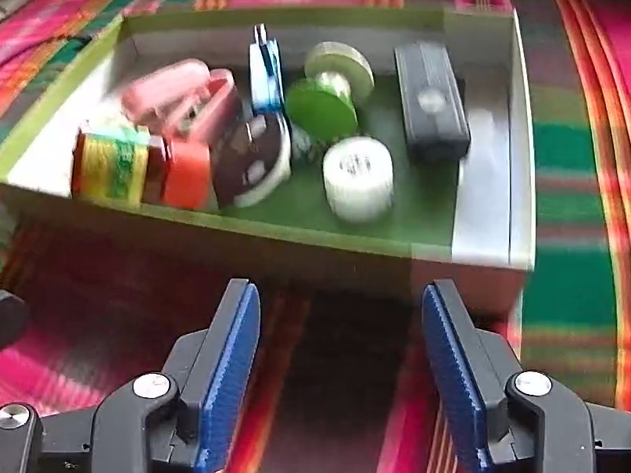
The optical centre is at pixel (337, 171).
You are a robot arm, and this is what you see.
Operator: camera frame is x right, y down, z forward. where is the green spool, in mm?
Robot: (-3, -33, 203)
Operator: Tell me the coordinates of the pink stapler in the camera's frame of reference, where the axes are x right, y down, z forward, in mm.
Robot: (-76, -39, 230)
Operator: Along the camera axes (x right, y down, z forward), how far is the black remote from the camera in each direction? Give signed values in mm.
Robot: (40, -30, 201)
